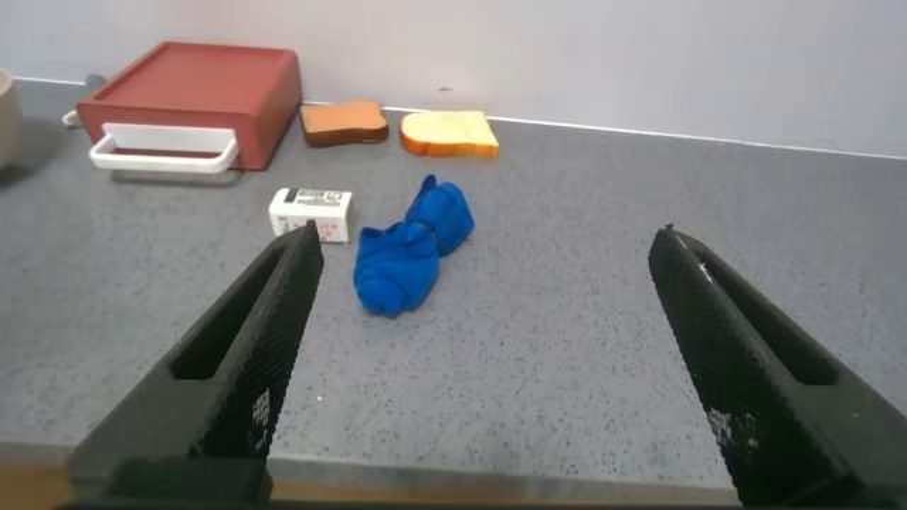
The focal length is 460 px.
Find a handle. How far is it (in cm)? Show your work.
Location: (143, 136)
Endpoints: (95, 145), (237, 152)
Apparent size = √((237 − 95)² + (152 − 145)²) = 142 px
True size ≈ 15.7 cm
Depth = focal length × true size / apparent size = 460 × 15.7 / 142 = 50.9 cm
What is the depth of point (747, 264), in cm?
51.3
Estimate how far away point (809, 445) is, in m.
0.067
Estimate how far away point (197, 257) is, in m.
0.459
